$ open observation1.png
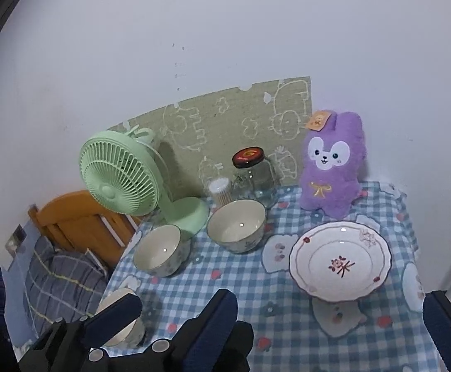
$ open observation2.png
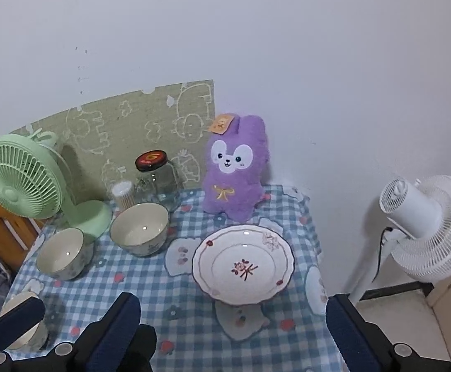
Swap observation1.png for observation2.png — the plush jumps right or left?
left
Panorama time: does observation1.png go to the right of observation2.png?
no
